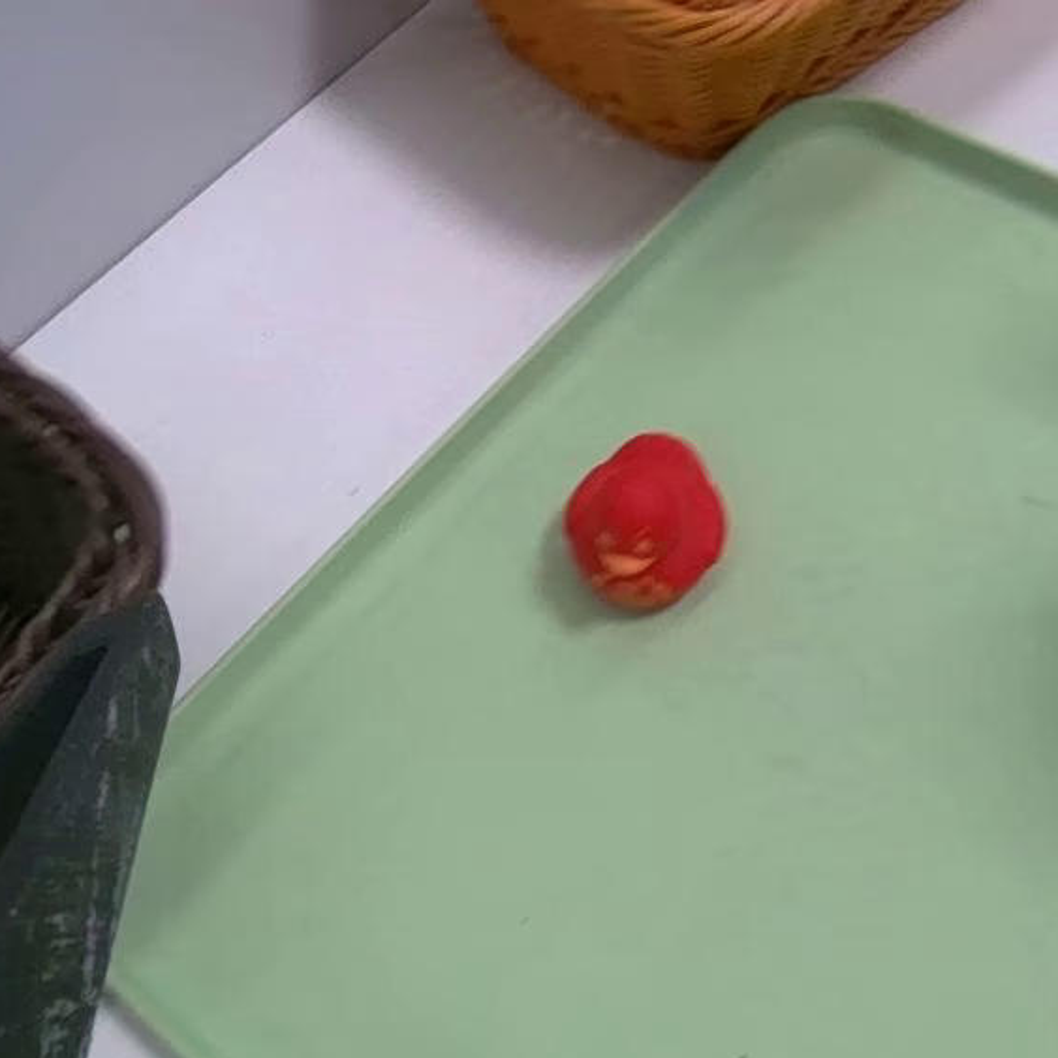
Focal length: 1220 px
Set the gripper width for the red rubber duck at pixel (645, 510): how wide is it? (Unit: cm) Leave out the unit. 4.5
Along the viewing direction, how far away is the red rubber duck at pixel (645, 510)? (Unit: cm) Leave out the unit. 32.0
